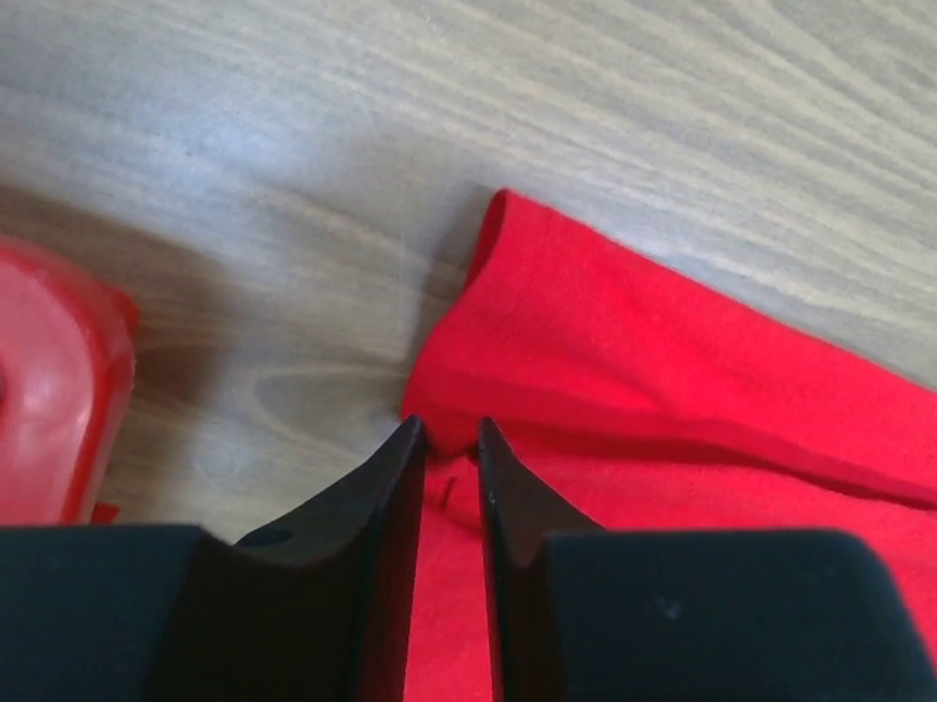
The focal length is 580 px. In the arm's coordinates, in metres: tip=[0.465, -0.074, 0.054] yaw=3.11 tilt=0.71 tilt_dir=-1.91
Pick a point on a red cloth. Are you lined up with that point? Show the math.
Red cloth: at (671, 408)
Going straight down, the gripper lands at: (426, 398)
Offset right in the image ≈ 0.086 m
Offset up in the image ≈ -0.010 m
Image right, in the arm's axes = (cos(yaw), sin(yaw)) = (cos(3.11), sin(3.11)) = (-1.000, 0.032)
Image up, in the arm's axes = (-sin(yaw), cos(yaw)) = (-0.032, -1.000)
Move = offset right * image right + offset up * image up = 0.086 * (-1.000, 0.032) + (-0.010) * (-0.032, -1.000) = (-0.086, 0.013) m
Target = tip + move = (0.465, -0.074) + (-0.086, 0.013) = (0.379, -0.061) m
Distance to move = sqrt((-0.086)^2 + 0.013^2) = 0.087 m
Lined up (within 0.02 m)? 0.087 >= 0.02, so no
